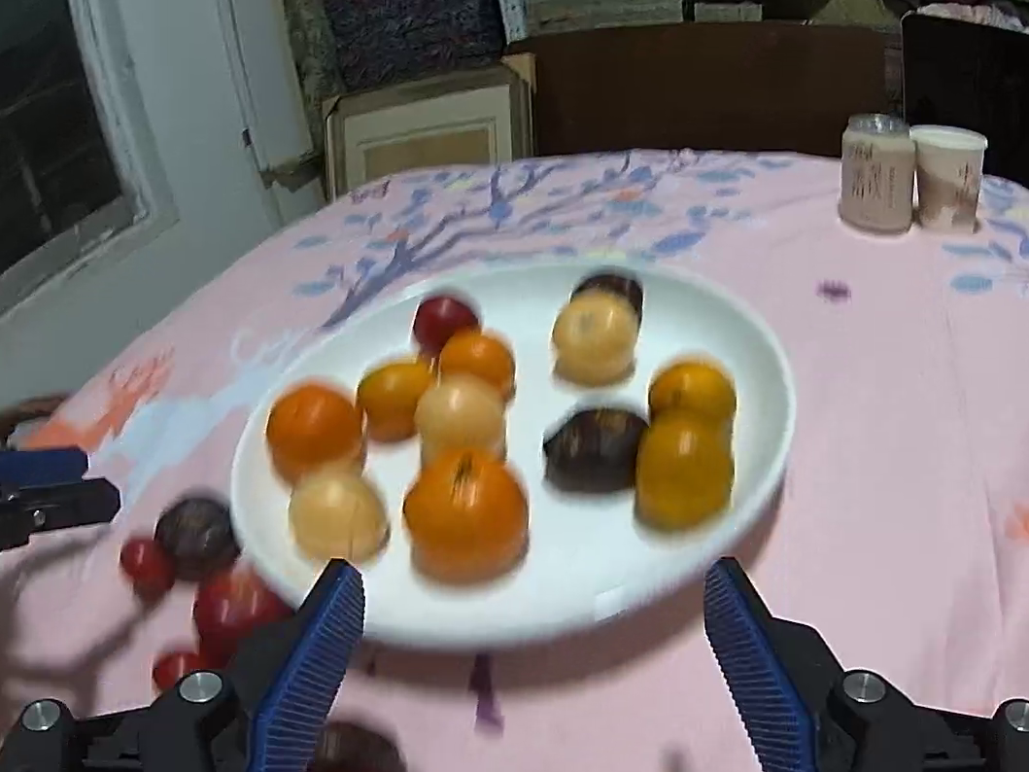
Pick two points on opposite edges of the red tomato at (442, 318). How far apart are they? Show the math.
True size ≈ 3.4 cm
Opposite edges: (415, 339), (466, 302)
Size in the image = sqrt((466 - 415)^2 + (339 - 302)^2) = 63 px
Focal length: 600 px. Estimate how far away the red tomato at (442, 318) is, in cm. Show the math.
Distance from the camera = focal length * true size / size in the image = 600 * 3.4 / 63 = 32.4 cm
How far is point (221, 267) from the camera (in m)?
1.391
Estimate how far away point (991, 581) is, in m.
0.166
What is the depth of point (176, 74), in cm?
111.5
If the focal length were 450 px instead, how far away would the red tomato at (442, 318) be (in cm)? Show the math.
Distance from the camera = focal length * true size / size in the image = 450 * 3.4 / 63 = 24.3 cm
